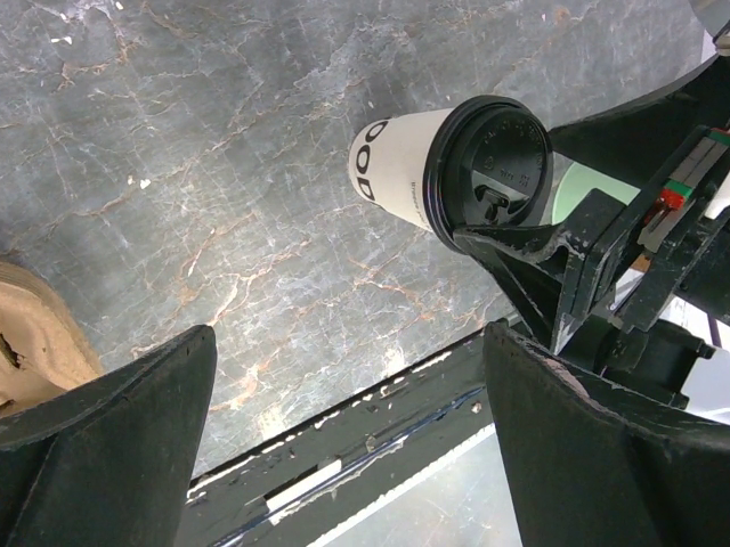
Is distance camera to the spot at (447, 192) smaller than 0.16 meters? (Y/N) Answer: N.
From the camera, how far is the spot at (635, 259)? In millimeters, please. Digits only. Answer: 178
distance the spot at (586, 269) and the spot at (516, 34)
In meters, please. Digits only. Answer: 0.324
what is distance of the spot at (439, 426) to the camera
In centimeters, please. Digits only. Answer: 47.9
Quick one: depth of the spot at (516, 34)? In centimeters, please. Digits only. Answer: 40.8
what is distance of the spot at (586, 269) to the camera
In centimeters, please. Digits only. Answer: 15.5
